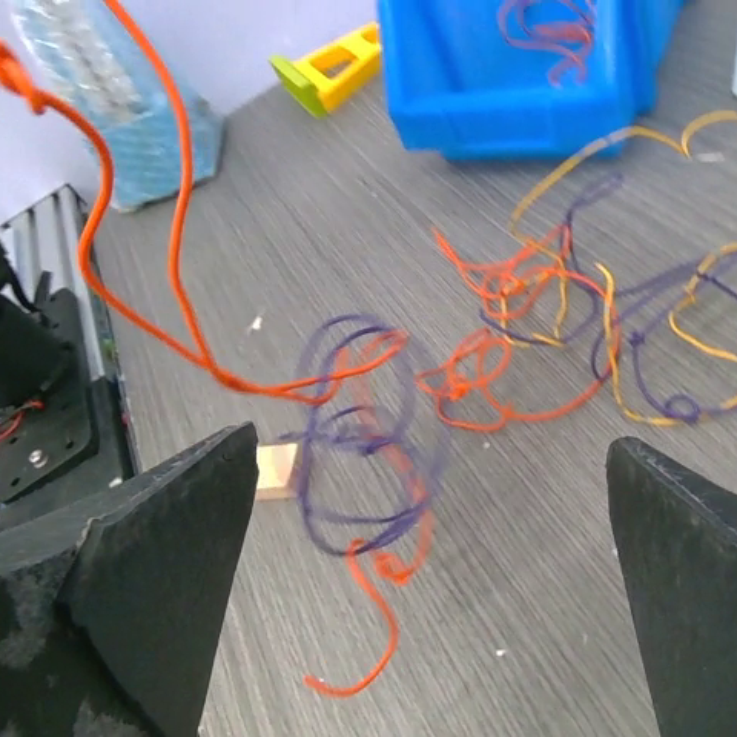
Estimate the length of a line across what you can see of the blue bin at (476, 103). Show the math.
Physical size ≈ 16.8 cm
Opposite edges: (386, 79), (654, 79)
Apparent size = 654 - 386 = 268 px
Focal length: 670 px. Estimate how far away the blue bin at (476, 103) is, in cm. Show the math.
Depth = focal length * physical size / apparent size = 670 * 16.8 / 268 = 42.0 cm
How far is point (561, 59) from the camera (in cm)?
49.1
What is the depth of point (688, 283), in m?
0.33
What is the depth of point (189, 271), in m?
0.51
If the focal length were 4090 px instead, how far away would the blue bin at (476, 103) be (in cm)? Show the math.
Depth = focal length * physical size / apparent size = 4090 * 16.8 / 268 = 256.4 cm
